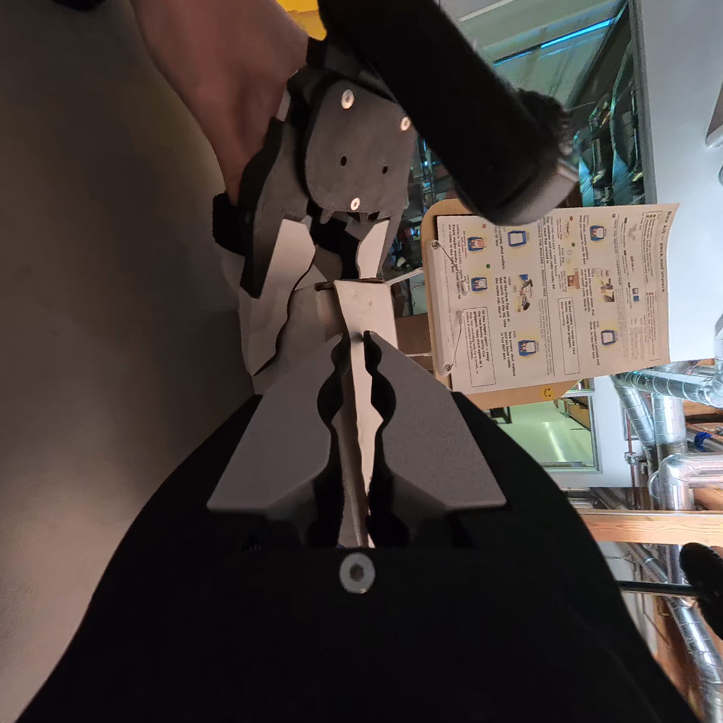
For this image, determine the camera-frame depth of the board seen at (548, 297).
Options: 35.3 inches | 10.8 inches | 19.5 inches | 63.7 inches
19.5 inches
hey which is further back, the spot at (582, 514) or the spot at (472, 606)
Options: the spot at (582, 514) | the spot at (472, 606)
the spot at (582, 514)
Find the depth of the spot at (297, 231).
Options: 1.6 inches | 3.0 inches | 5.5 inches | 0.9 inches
5.5 inches
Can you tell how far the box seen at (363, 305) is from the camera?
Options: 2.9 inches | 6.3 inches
6.3 inches
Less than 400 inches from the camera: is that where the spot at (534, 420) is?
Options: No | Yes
Yes
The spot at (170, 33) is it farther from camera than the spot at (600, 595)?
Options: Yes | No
Yes
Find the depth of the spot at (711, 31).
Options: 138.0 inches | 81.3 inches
81.3 inches
